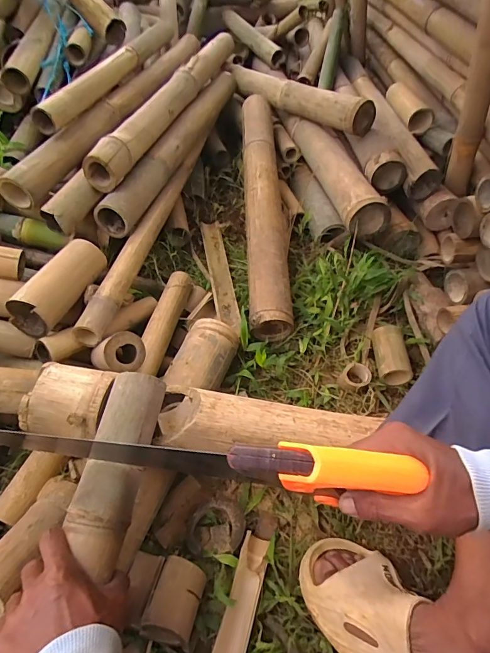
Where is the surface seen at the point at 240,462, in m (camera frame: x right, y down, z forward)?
(-0.004, 0.107, 0.302)

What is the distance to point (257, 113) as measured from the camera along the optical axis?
1017 mm

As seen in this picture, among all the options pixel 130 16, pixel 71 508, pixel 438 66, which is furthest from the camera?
pixel 130 16

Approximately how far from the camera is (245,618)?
44.4 centimetres

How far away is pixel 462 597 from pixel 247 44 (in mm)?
1798

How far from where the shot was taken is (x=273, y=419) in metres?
0.462

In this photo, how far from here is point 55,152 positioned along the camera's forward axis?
73.4cm

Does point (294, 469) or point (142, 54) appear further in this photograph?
point (142, 54)

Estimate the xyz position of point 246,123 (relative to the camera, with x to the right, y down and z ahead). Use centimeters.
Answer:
(0.4, -55.8, 105.2)

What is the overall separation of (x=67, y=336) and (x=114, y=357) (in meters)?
0.111

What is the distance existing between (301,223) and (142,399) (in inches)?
26.19

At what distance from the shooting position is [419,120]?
3.115ft

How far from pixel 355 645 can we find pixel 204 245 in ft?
2.551

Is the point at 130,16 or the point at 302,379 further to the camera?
the point at 130,16

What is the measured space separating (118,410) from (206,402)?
0.102 meters

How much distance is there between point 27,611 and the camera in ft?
1.018

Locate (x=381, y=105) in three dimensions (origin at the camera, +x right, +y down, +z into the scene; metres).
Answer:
(0.375, -0.607, 1.050)

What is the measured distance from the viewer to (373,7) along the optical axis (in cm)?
134.3

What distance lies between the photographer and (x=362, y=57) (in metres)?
1.569

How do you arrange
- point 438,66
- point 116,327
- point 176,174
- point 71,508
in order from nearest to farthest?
point 71,508
point 116,327
point 176,174
point 438,66

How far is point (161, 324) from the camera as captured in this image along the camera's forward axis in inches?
25.96

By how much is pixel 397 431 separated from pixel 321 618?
286 millimetres

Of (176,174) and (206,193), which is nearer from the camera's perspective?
(176,174)
